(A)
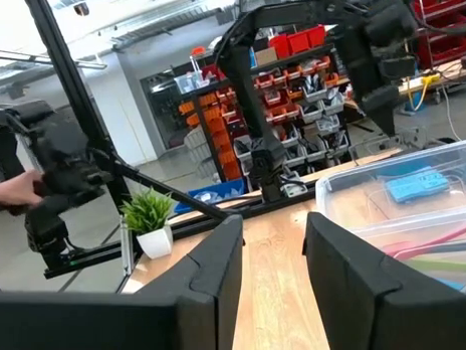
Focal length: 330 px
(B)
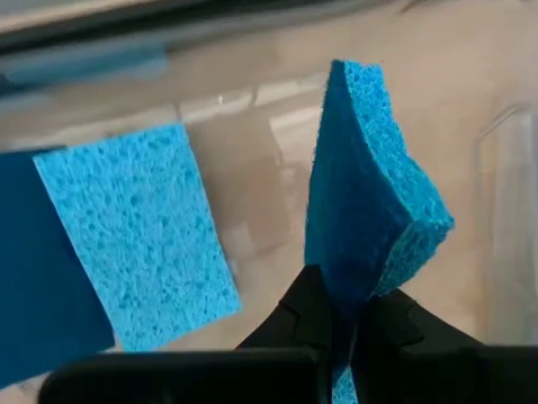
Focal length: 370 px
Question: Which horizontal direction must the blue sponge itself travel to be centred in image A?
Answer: left

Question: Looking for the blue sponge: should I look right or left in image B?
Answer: left

